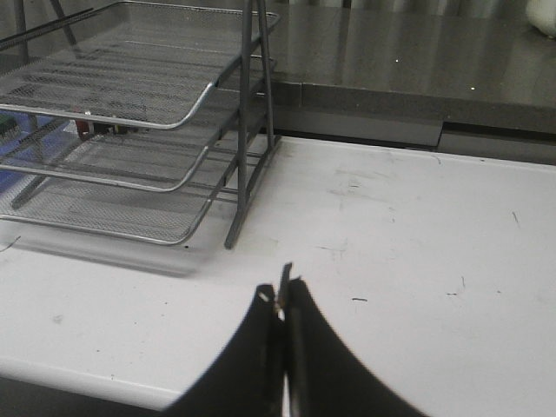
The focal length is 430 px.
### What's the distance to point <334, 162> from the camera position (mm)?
654 millimeters

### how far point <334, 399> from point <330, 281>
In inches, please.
15.5 inches

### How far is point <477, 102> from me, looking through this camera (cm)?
62.6 centimeters

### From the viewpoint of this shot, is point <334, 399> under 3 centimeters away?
No

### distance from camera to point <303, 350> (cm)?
8.0 centimeters

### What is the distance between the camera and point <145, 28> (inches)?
26.2 inches

